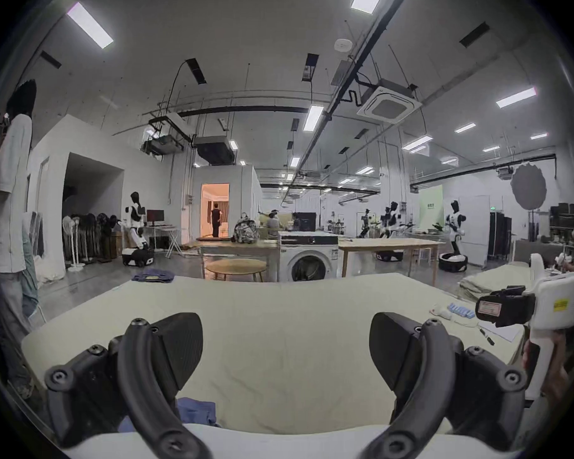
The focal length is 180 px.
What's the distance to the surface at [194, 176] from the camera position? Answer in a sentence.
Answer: The camera is 6.35m from the surface at [194, 176].
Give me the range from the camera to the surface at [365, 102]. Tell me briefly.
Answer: Close to 2.79m.
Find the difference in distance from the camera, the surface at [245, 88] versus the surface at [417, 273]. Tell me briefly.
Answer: 1.53m, approximately.
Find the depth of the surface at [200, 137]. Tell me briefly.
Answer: Around 4.80m.
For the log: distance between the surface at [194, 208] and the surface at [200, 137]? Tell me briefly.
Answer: Best guess: 2.75m.
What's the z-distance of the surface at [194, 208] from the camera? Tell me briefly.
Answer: 6.35m or so.
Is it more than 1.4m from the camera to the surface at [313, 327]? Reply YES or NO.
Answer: NO.
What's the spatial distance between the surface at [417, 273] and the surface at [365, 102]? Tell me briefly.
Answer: Around 3.63m, point to point.
